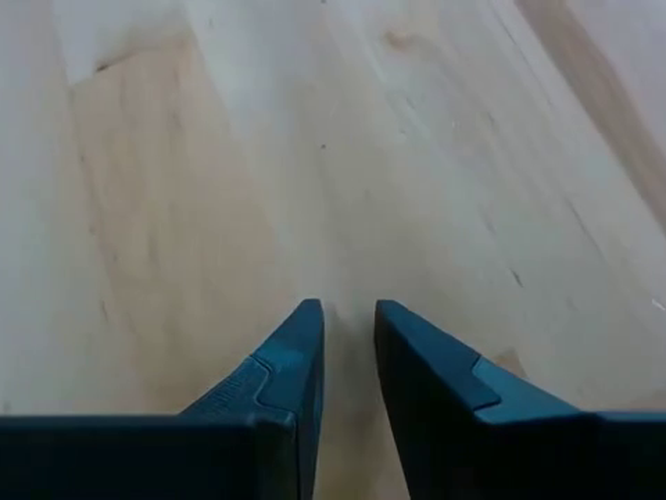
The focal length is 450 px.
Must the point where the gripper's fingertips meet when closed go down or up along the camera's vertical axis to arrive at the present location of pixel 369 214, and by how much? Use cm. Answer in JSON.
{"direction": "up", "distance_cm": 2.8}

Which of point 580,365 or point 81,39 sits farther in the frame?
point 81,39

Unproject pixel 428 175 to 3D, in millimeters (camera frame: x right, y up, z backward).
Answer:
(25, 19, -120)

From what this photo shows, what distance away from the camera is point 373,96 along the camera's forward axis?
12.7 cm

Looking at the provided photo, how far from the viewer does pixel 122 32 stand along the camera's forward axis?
0.473 ft

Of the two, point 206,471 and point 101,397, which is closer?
point 206,471

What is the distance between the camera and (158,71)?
0.456 ft

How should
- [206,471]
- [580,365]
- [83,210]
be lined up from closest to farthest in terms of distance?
1. [206,471]
2. [580,365]
3. [83,210]

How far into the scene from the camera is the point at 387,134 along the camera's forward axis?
124 millimetres

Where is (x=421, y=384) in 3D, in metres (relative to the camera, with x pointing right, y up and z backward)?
(0.015, -0.023, -0.078)

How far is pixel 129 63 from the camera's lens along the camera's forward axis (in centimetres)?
14.1

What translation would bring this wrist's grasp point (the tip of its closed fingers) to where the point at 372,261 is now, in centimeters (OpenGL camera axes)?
(0.3, 1.5, -0.7)

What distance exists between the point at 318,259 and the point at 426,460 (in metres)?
0.057

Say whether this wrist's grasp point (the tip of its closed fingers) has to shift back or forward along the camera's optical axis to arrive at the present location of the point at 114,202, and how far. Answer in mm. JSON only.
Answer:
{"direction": "forward", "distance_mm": 21}

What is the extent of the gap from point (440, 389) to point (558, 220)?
0.064 meters

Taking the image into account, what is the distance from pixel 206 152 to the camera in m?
0.130

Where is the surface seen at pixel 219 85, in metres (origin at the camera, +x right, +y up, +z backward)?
(-0.034, 0.049, -0.135)

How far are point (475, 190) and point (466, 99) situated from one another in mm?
26

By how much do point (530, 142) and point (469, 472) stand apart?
8.7cm

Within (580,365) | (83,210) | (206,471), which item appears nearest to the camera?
(206,471)

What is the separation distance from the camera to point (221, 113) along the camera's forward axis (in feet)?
0.434

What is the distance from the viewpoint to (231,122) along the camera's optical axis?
131 millimetres

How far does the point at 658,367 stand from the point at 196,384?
108mm

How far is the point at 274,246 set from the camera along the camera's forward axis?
121 mm

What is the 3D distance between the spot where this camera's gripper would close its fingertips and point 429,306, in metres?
0.017

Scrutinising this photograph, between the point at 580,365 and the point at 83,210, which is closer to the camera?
the point at 580,365

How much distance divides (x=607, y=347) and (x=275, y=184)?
0.090 metres
